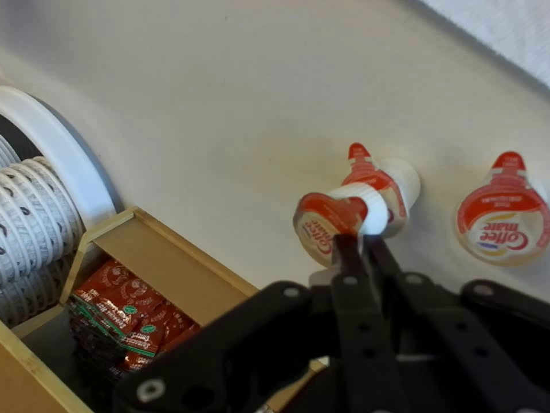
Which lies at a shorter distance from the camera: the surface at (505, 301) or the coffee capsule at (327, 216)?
surface at (505, 301)
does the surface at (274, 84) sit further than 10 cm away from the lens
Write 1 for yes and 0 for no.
1
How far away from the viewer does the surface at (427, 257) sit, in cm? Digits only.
22.0
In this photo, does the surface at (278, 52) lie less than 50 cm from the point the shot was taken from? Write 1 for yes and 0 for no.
1
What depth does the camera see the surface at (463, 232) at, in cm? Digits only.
17.3
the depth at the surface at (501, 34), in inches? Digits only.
5.8
